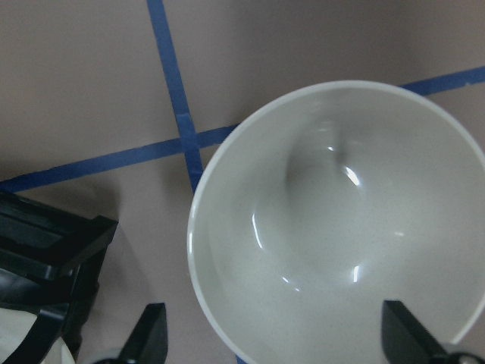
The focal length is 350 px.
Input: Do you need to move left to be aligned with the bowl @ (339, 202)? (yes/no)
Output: No
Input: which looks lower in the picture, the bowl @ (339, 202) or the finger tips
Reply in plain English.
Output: The finger tips are lower in the picture.
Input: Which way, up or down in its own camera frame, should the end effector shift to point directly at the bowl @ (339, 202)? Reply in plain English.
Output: Up, in the camera frame.
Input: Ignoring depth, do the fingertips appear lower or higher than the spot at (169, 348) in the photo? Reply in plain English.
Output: The fingertips are higher in the photo.
